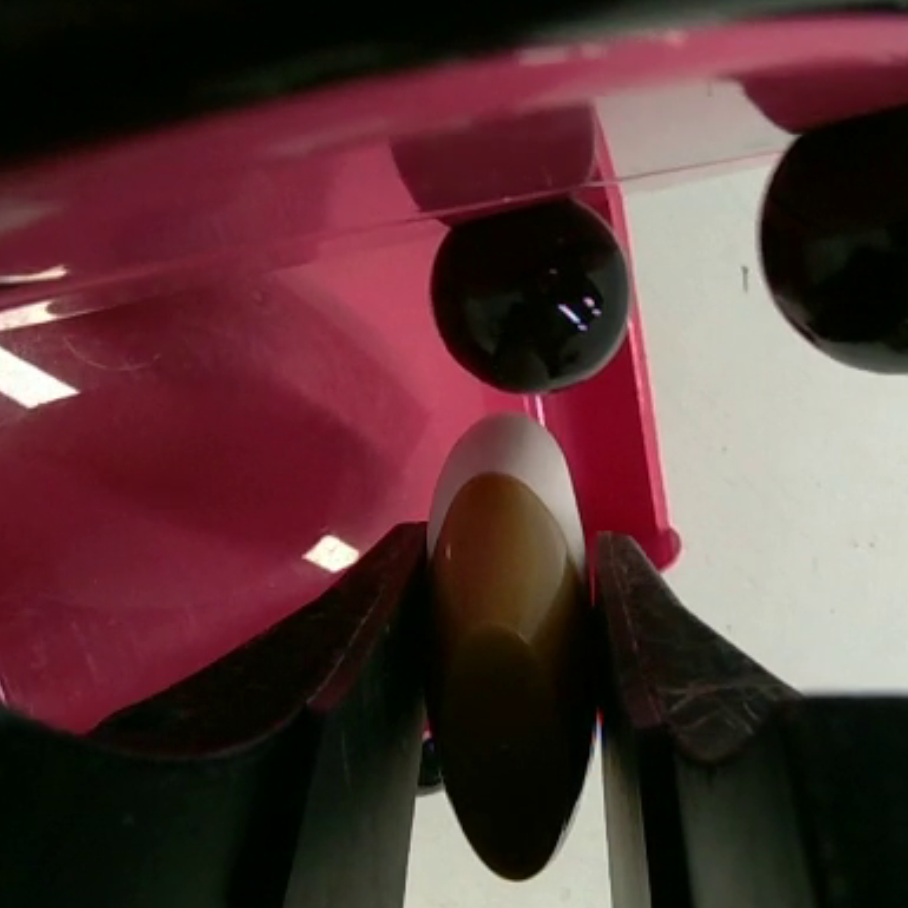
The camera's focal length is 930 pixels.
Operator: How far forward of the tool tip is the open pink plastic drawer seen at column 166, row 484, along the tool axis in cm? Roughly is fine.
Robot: 3
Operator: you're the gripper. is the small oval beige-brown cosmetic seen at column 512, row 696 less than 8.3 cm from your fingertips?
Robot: yep
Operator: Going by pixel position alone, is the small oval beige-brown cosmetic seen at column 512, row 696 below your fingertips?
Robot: yep
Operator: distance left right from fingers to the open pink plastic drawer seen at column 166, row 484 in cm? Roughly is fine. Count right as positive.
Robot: -8
